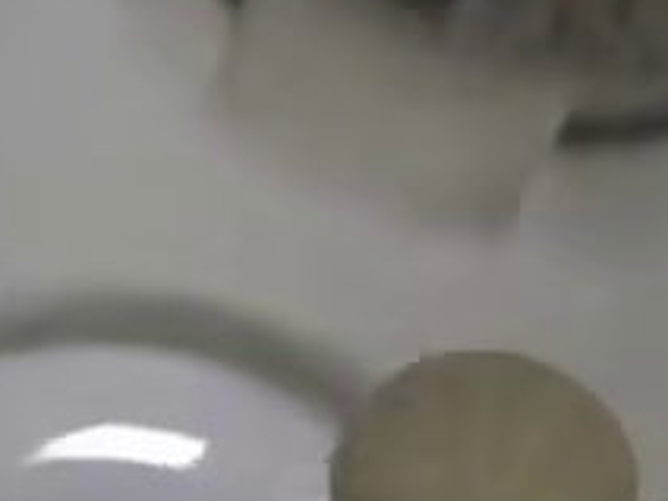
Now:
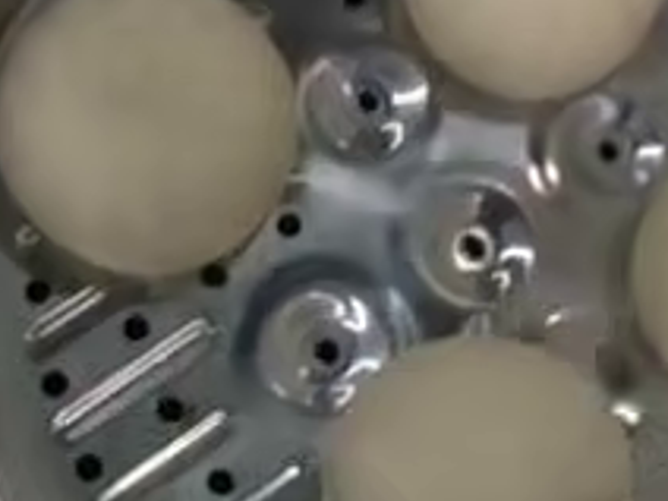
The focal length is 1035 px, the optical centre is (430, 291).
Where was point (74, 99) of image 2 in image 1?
out of view
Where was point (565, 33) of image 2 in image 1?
out of view
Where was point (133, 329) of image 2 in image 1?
out of view
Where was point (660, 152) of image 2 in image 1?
out of view
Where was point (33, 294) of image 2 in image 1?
out of view
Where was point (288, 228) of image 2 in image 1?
out of view
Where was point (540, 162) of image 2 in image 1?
out of view
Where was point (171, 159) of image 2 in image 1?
out of view
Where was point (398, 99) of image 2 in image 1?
out of view
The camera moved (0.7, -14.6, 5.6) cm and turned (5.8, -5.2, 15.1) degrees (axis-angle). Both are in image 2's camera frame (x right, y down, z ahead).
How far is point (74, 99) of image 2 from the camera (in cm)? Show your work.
In image 1: out of view, so can't triangulate
Depth by eye ~ 23.6 cm
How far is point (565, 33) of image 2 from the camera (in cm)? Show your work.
In image 1: out of view, so can't triangulate
Depth by eye ~ 27.4 cm
